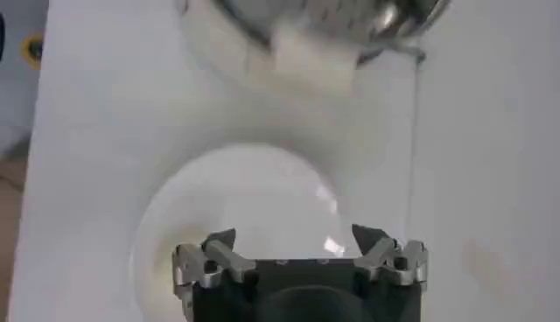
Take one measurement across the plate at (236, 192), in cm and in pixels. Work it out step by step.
Real size ≈ 30.5 cm
Edges: (132, 258), (328, 187)
Size in pixels = sqrt((328 - 132)^2 + (258 - 187)^2) = 208 px
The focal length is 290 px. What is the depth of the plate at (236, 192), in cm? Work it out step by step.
Depth = focal length * real size / size in pixels = 290 * 30.5 / 208 = 42.5 cm
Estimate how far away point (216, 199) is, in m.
0.406
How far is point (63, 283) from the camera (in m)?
0.334
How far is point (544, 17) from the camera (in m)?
0.396
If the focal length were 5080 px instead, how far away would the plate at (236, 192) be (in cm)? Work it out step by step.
Depth = focal length * real size / size in pixels = 5080 * 30.5 / 208 = 744.9 cm
